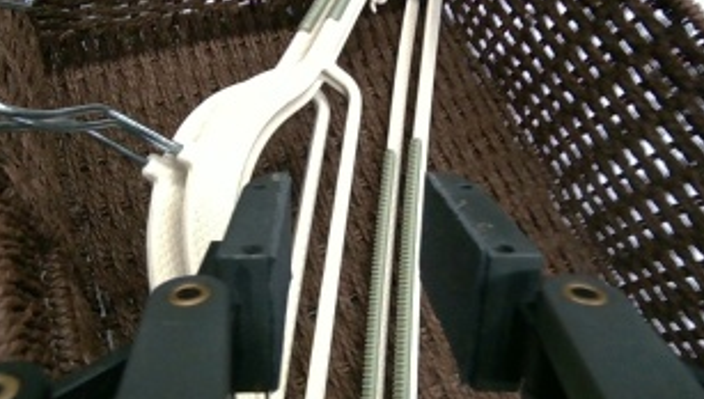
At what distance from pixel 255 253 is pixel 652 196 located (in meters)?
0.23

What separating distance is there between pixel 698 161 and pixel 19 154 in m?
0.26

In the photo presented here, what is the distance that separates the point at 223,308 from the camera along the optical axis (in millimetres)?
67

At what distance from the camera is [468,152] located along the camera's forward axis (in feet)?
0.96

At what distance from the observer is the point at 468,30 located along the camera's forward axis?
0.32 meters

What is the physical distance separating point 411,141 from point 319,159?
2.20 inches

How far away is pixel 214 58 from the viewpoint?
27.4cm

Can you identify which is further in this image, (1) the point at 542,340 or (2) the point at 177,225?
(2) the point at 177,225

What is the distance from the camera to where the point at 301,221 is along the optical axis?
247mm

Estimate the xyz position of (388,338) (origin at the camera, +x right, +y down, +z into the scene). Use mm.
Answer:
(17, 66, 240)

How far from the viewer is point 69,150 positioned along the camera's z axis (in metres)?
0.23

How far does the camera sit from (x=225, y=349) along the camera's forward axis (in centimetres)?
6.0

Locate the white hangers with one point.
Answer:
(253, 104)

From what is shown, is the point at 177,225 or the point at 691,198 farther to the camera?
the point at 691,198

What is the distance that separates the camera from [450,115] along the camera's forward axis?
30.0 centimetres

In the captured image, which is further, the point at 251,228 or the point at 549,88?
the point at 549,88

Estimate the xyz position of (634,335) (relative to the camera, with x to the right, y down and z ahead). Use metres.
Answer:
(0.034, 0.017, 0.063)

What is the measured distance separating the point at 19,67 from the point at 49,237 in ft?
0.24
